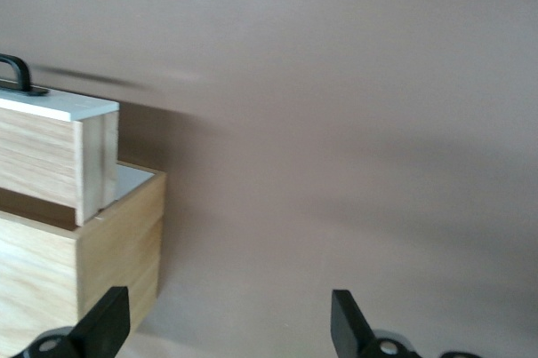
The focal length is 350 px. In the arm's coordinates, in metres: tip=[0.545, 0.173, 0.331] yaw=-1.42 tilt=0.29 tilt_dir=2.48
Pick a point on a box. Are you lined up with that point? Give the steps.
Box: at (59, 286)
Where the gripper would land: (296, 141)
Error right in the picture ≈ -0.232 m
Error up in the picture ≈ -0.123 m
Picture right, in the arm's axes = (cos(yaw), sin(yaw)) = (cos(-1.42), sin(-1.42)) = (0.150, -0.989)
Picture up, in the arm's axes = (-sin(yaw), cos(yaw)) = (0.989, 0.150)
Move = error right · picture right + error up · picture up = -0.232 · (0.150, -0.989) + (-0.123) · (0.989, 0.150) = (-0.156, 0.211) m
Goal = tip + move = (0.545, 0.173) + (-0.156, 0.211) = (0.389, 0.384) m
Distance to move = √((-0.156)² + 0.211²) = 0.262 m
Lined up (within 0.02 m)? 0.262 ≥ 0.02, so no
